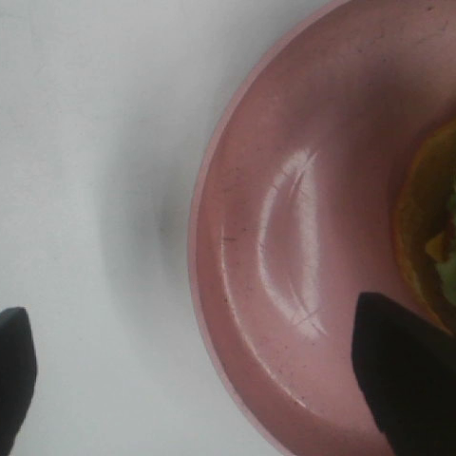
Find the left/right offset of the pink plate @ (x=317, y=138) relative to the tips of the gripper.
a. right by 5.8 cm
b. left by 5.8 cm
a.
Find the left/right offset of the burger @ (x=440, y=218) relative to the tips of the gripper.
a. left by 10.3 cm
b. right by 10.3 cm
b.
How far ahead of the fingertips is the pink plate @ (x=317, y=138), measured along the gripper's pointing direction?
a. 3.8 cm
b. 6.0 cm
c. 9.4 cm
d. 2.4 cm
c.
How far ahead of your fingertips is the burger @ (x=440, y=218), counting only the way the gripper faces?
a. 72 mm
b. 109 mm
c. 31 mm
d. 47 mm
a.
